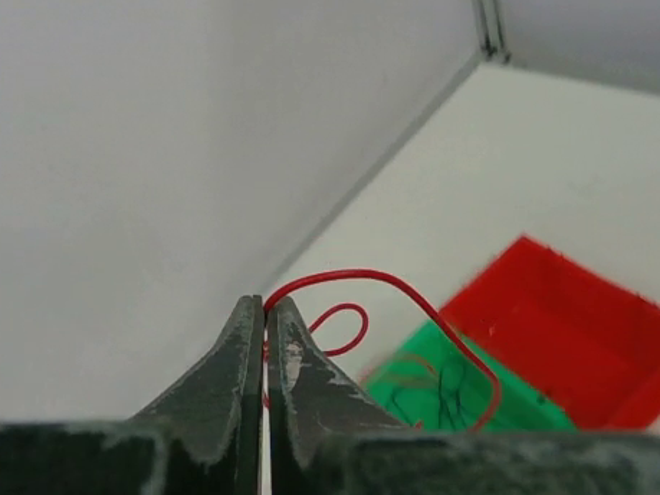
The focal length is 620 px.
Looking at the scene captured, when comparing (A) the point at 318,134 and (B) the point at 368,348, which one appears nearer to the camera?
(B) the point at 368,348

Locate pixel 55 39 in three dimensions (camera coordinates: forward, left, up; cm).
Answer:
(52.5, 24.4, 18.4)

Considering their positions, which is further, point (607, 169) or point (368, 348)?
point (607, 169)

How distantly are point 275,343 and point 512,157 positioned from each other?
0.739m

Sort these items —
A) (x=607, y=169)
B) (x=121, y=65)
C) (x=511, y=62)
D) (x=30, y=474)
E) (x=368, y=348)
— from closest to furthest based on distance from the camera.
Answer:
(x=30, y=474), (x=121, y=65), (x=368, y=348), (x=607, y=169), (x=511, y=62)

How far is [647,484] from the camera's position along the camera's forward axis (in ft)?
0.110

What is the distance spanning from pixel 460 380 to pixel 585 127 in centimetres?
37.9

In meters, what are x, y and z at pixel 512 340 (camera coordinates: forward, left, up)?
(0.638, -0.179, -0.092)

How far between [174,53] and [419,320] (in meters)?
0.381

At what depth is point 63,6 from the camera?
52.1 cm

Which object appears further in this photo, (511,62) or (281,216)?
(511,62)

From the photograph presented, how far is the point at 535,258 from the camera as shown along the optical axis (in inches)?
24.02

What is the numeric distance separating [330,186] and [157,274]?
0.904 feet

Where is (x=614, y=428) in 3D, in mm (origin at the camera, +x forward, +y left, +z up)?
(515, -224, -143)

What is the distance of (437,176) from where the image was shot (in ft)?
2.687

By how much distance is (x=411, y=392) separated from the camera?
60.6cm

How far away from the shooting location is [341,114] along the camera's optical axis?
818 mm

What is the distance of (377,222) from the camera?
803mm

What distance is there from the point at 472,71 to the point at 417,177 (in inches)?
9.63

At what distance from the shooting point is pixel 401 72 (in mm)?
875

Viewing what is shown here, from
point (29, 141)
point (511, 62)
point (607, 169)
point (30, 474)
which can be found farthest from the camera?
point (511, 62)

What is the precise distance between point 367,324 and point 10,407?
1.273ft

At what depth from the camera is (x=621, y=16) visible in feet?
2.726
